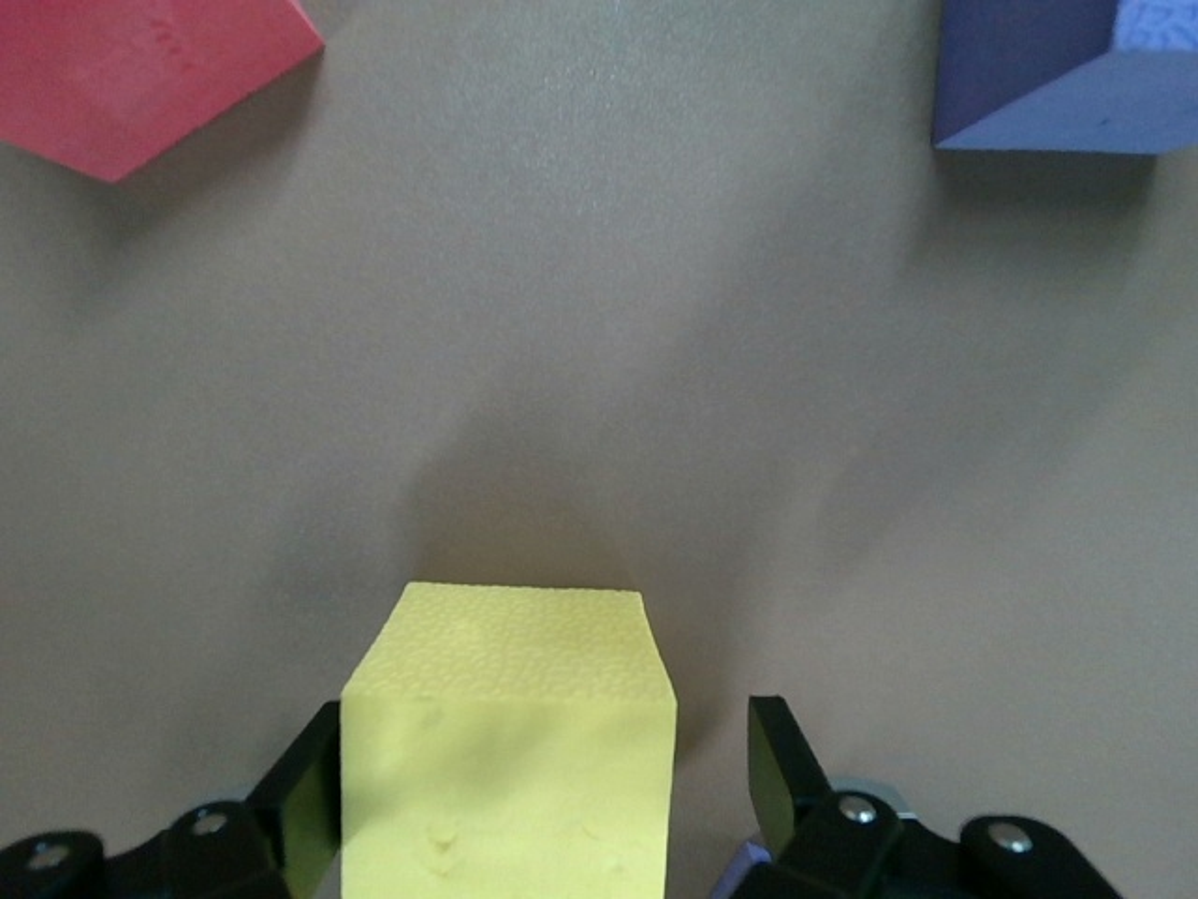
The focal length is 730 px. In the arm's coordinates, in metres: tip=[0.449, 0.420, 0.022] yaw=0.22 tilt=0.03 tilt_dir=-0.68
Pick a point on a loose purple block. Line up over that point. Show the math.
Loose purple block: pixel (1058, 77)
Where the gripper would land: (555, 716)
Offset right in the picture ≈ 0.097 m
Offset up in the picture ≈ 0.131 m
Picture right, in the arm's axes = (cos(yaw), sin(yaw)) = (cos(0.22), sin(0.22)) = (0.976, 0.218)
Picture up, in the arm's axes = (-sin(yaw), cos(yaw)) = (-0.218, 0.976)
Move = offset right * picture right + offset up * picture up = 0.097 * (0.976, 0.218) + 0.131 * (-0.218, 0.976) = (0.066, 0.149) m
Goal = tip + move = (0.449, 0.420) + (0.066, 0.149) = (0.515, 0.569) m
Distance to move = sqrt(0.066^2 + 0.149^2) = 0.163 m
Lined up before the move (within 0.02 m)? 0.163 >= 0.02, so no
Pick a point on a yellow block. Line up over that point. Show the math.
Yellow block: pixel (506, 751)
Where the gripper would land: (555, 716)
Offset right in the picture ≈ -0.006 m
Offset up in the picture ≈ 0.013 m (as if seen from straight overhead; perspective puts the point's pixel below the landing spot)
Picture right, in the arm's axes = (cos(yaw), sin(yaw)) = (cos(0.22), sin(0.22)) = (0.976, 0.218)
Picture up, in the arm's axes = (-sin(yaw), cos(yaw)) = (-0.218, 0.976)
Move = offset right * picture right + offset up * picture up = -0.006 * (0.976, 0.218) + 0.013 * (-0.218, 0.976) = (-0.009, 0.011) m
Goal = tip + move = (0.449, 0.420) + (-0.009, 0.011) = (0.440, 0.431) m
Distance to move = sqrt((-0.009)^2 + 0.011^2) = 0.014 m
Lined up before the move (within 0.02 m)? 0.014 < 0.02, so yes
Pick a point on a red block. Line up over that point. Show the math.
Red block: pixel (131, 77)
Where the gripper would land: (555, 716)
Offset right in the picture ≈ -0.077 m
Offset up in the picture ≈ 0.135 m
Picture right, in the arm's axes = (cos(yaw), sin(yaw)) = (cos(0.22), sin(0.22)) = (0.976, 0.218)
Picture up, in the arm's axes = (-sin(yaw), cos(yaw)) = (-0.218, 0.976)
Move = offset right * picture right + offset up * picture up = -0.077 * (0.976, 0.218) + 0.135 * (-0.218, 0.976) = (-0.105, 0.115) m
Goal = tip + move = (0.449, 0.420) + (-0.105, 0.115) = (0.344, 0.535) m
Distance to move = sqrt((-0.105)^2 + 0.115^2) = 0.156 m
Lined up before the move (within 0.02 m)? 0.156 >= 0.02, so no
